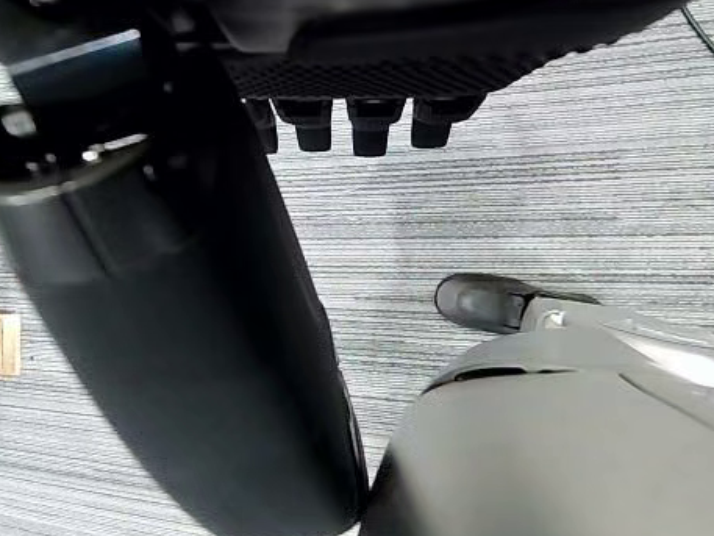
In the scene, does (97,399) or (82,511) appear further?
(82,511)

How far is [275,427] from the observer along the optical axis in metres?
0.077

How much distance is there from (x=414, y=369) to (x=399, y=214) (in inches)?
8.28

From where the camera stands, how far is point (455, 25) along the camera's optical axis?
6.0 centimetres

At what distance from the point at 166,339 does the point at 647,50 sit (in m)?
0.684

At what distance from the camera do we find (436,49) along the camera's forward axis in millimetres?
67

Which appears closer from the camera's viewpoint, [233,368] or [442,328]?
[233,368]

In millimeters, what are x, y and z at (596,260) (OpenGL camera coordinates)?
(290, 10, -586)

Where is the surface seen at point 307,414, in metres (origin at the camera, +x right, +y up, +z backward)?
(-0.009, -0.025, -0.080)

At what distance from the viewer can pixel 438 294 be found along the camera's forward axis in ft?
2.054

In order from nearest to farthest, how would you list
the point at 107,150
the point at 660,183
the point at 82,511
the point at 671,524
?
1. the point at 107,150
2. the point at 671,524
3. the point at 660,183
4. the point at 82,511

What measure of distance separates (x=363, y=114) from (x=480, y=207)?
0.501 metres

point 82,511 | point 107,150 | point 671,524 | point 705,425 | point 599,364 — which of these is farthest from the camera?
point 82,511

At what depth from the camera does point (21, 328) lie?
803mm

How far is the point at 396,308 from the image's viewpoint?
64.8 centimetres

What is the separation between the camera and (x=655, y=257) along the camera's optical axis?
57.5 cm

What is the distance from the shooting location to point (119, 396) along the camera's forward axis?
0.067m

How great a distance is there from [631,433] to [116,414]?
9.2 cm

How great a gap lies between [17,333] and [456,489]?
3.096 feet

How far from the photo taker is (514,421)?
0.104 m

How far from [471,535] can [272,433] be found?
0.118ft

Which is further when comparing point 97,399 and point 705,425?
point 705,425

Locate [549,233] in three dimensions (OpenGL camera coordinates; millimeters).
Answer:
(239, 44, -596)
